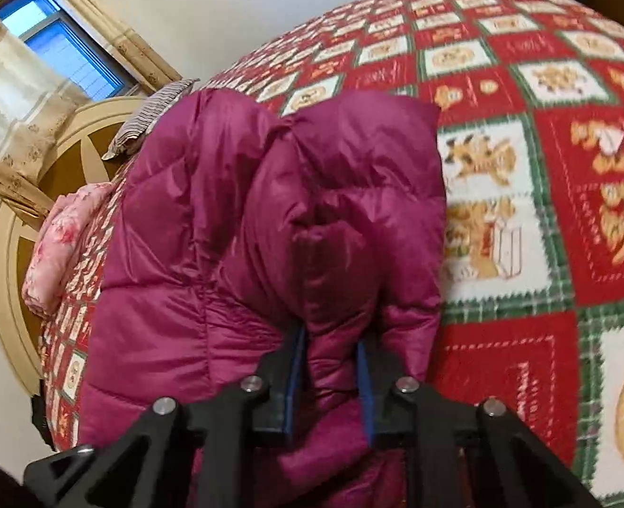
Tell me the distance from the viewpoint to point (x=396, y=274). Report lengths in mm. approx. 106 mm
Tell me the distance from the viewpoint to point (x=392, y=286). Report lengths in mm. approx. 107 mm
Tell me the distance from the viewpoint to point (x=508, y=191). Report lengths in mm. approx. 127 mm
Tell me the distance from the viewpoint to point (x=229, y=368). Report lengths in mm. approx. 112 mm
